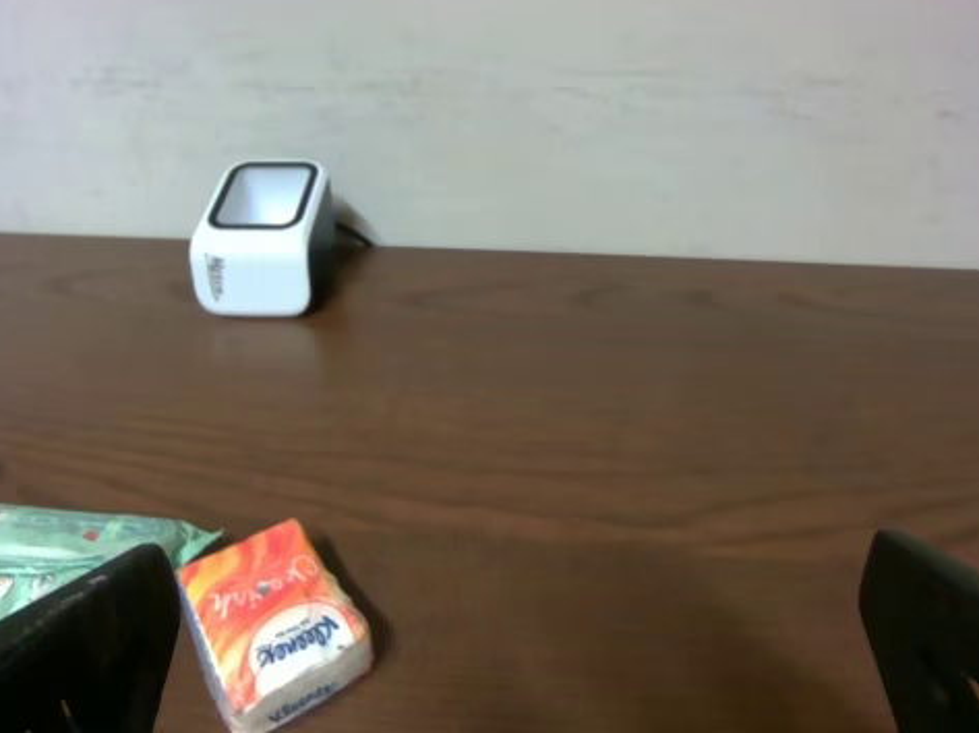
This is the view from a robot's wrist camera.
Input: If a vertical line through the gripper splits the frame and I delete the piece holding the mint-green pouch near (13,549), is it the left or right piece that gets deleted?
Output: left
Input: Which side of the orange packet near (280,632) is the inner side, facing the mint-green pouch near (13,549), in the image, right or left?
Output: left
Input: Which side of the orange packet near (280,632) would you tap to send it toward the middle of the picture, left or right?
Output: left
